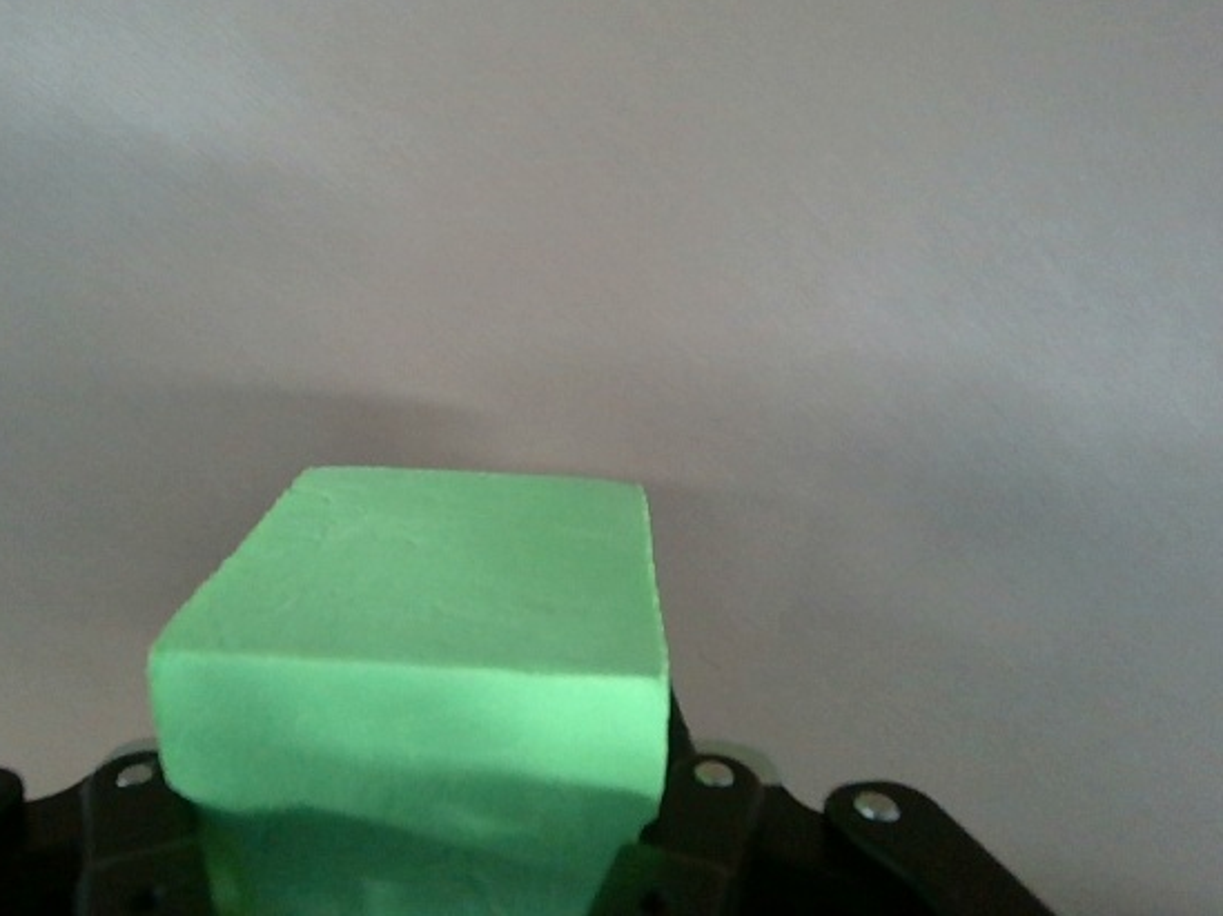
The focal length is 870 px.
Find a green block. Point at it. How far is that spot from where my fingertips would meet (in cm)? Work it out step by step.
Where the fingertips would meet: pixel (462, 717), depth ~ 16.4 cm
Green block: pixel (424, 660), depth ~ 9.8 cm
Ahead = object depth - fingertip depth = 9.8 - 16.4 = -6.6 cm
Right of the fingertips ~ 0.0 cm
Down from the fingertips ~ -3.2 cm
Distance = sqrt(ahead**2 + right**2 + down**2) = sqrt((-6.6)**2 + 0.0**2 + (-3.2)**2) = 7.3 cm
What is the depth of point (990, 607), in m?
0.224
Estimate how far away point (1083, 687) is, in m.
0.226
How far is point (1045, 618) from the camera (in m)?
0.224
